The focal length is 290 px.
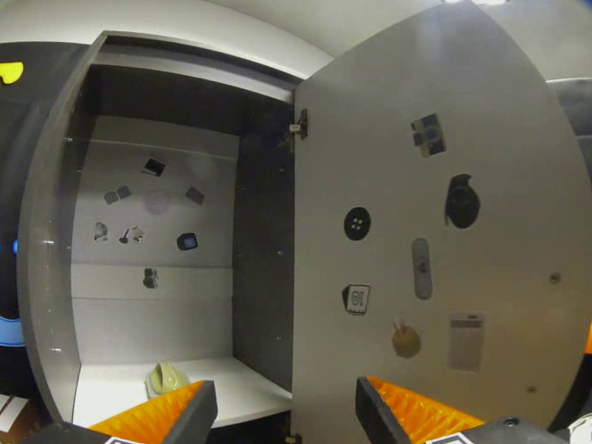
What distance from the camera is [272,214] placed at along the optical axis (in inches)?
19.71

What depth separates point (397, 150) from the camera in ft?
0.958

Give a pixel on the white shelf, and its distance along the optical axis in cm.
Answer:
(249, 391), 40.0 cm

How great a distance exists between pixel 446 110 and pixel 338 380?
0.372m

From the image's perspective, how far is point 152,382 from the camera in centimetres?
36.0

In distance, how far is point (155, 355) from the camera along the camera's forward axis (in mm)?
492

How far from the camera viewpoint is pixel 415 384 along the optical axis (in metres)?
0.222

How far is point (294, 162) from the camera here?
43.5 cm

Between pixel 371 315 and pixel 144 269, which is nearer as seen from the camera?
pixel 371 315

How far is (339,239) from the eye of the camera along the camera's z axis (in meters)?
0.341

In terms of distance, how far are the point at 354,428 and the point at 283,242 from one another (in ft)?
1.089

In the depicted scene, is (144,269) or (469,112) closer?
(469,112)

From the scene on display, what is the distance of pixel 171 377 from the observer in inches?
14.26

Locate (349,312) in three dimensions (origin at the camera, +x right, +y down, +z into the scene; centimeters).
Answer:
(6.4, 11.7, 31.0)

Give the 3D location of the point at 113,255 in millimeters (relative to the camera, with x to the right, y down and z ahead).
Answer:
(-368, 69, 489)

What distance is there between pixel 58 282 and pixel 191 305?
299mm

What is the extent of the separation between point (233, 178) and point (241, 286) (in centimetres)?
29.5

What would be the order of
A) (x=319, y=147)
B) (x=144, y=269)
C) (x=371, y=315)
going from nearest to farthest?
(x=371, y=315), (x=319, y=147), (x=144, y=269)
